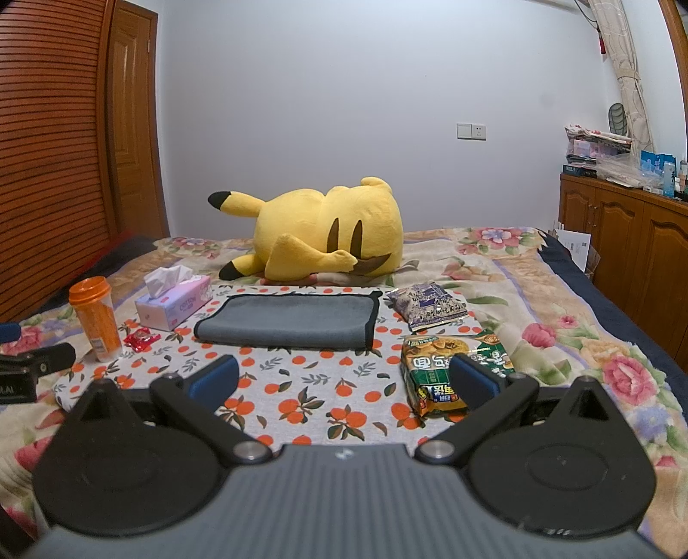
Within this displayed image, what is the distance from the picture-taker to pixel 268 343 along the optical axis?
0.497 metres

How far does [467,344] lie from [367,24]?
1.882 meters

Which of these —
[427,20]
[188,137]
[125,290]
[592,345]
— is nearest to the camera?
[592,345]

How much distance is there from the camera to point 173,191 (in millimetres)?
1942

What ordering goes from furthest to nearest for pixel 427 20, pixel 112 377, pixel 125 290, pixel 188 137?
pixel 188 137 → pixel 427 20 → pixel 125 290 → pixel 112 377

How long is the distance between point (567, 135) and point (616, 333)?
1.621 m

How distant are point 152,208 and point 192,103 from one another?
0.756 m

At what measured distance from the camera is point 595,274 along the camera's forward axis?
127.2cm

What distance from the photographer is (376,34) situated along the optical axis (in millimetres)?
1428

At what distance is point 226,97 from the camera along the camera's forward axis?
1.662 meters

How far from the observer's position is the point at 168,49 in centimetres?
152.6

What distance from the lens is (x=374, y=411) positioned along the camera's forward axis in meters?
0.356

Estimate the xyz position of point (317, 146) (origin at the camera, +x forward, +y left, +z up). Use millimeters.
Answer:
(1735, 163, 792)

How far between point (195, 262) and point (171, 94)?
1.574 meters

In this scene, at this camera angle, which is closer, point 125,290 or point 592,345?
point 592,345

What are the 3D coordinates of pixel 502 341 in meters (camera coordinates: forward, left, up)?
(0.493, -0.267, -0.100)

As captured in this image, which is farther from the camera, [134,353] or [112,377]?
[134,353]

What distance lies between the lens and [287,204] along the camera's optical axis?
79.2 cm

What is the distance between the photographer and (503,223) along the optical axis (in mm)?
1753

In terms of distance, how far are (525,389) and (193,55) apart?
2392 mm

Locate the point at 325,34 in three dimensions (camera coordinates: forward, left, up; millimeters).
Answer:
(1455, 122, 1462)

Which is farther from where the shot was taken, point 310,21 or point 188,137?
point 188,137

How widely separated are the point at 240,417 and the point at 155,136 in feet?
7.124
